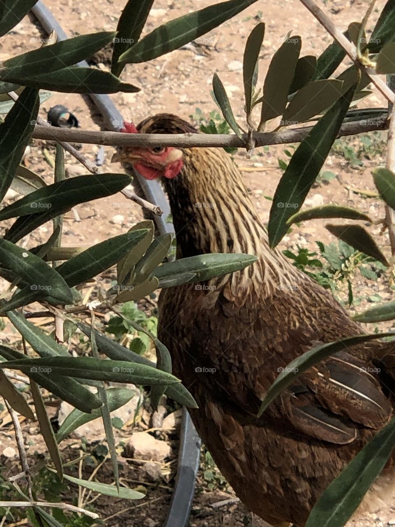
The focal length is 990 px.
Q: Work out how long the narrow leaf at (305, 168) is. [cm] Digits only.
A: 7.9
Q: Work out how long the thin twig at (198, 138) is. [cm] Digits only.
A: 17.1
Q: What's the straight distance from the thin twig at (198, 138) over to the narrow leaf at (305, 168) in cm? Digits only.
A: 5.9
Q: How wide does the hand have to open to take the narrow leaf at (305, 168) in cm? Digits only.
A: 1.3
